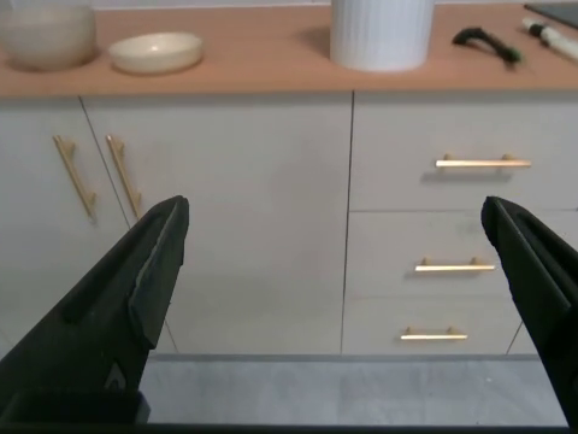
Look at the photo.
### Distance of point (255, 158) from the lens?
about 58.8 cm

### Distance of point (389, 74) from the lens?
about 49.6 cm

### Distance of point (72, 109) from the lens?
about 56.0 cm

### Distance of point (29, 100) from the lens?
about 55.4 cm

### Distance of point (298, 172) from the lens?
about 59.9 cm

### Distance of point (63, 209) from the lens?
about 67.7 cm

### Give an estimate of the distance between point (72, 109) and point (4, 86).
about 8.1 cm

